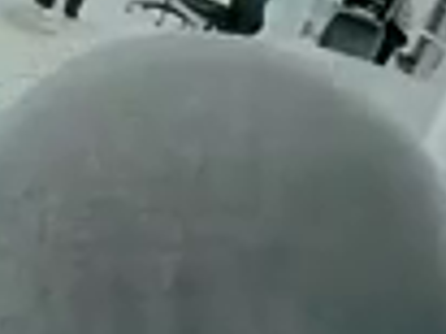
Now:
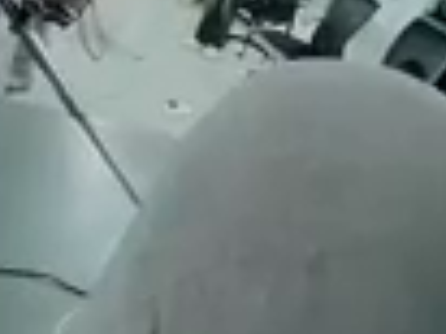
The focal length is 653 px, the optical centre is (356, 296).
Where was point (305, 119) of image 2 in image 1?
[138, 98]
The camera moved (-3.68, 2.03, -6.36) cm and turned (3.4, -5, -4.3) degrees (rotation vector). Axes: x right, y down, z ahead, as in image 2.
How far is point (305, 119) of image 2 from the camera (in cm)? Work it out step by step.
Match in image 1: (138, 98)
Lens distortion: too large to triangulate
Depth ≈ 34.4 cm
